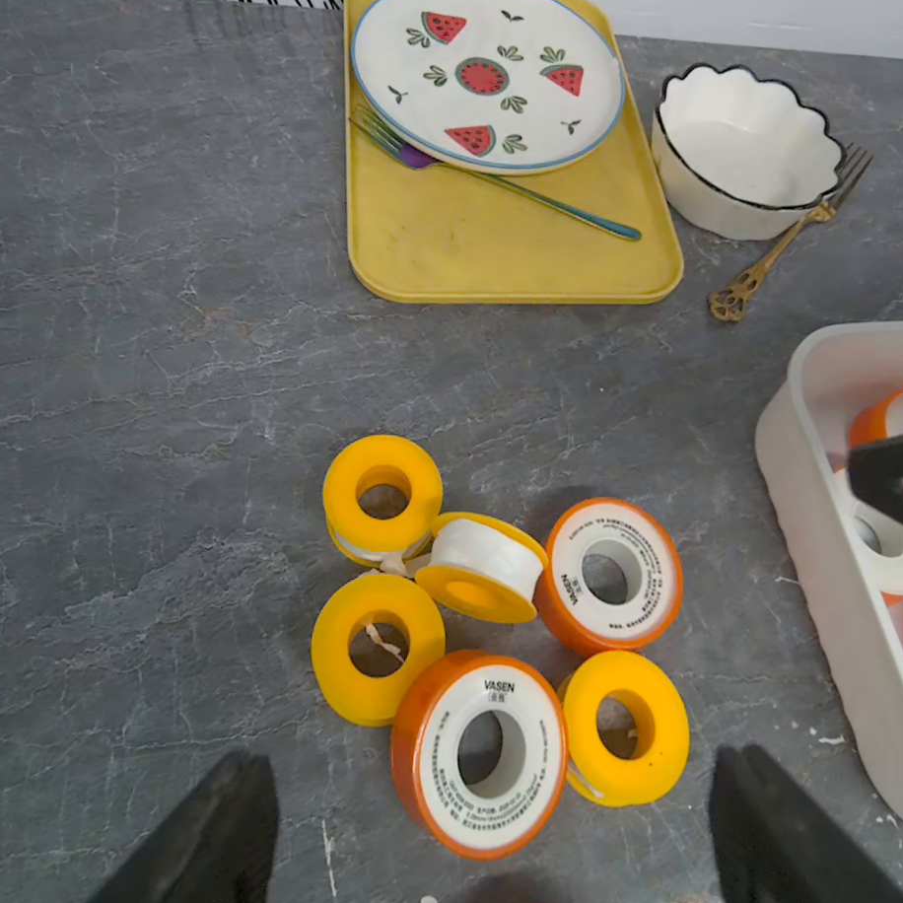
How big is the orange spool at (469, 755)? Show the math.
Real span ≈ 7.4 cm
Endpoints: (391, 755), (567, 755)
Apparent span = 567 − 391 = 176 px
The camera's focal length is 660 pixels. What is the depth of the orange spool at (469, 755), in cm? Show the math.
Distance from the camera = focal length × real span / apparent span = 660 × 7.4 / 176 = 27.8 cm
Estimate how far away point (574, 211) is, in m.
0.46
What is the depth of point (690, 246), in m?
0.47
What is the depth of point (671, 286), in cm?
43.1
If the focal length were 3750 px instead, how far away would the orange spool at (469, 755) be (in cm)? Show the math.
Distance from the camera = focal length × real span / apparent span = 3750 × 7.4 / 176 = 157.7 cm
